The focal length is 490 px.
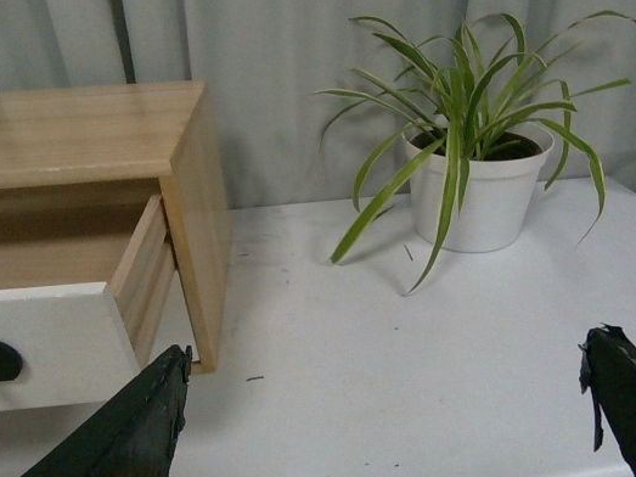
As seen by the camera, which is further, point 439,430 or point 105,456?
point 439,430

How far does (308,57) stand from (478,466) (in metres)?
0.498

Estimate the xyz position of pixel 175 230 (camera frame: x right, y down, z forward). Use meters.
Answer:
(-0.108, -0.006, 0.368)

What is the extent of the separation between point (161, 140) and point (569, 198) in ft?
2.018

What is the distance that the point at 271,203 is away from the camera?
2.425ft

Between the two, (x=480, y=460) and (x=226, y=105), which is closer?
(x=480, y=460)

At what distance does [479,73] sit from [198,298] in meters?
0.414

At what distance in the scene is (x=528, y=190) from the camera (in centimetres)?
57.5

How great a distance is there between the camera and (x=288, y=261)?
0.615m

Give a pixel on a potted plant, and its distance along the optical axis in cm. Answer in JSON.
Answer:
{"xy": [477, 178], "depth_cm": 54.4}

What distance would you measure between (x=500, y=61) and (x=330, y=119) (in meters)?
0.237

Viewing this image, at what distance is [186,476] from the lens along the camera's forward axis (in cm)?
36.5

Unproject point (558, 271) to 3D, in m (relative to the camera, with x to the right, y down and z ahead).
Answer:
(0.287, 0.040, 0.571)

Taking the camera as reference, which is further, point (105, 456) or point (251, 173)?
point (251, 173)

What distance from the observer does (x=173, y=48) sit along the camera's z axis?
1.964 feet

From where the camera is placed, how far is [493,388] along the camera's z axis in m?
0.427

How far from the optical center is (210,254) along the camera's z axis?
1.558ft

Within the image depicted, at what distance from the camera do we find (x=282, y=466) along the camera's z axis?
0.369 meters
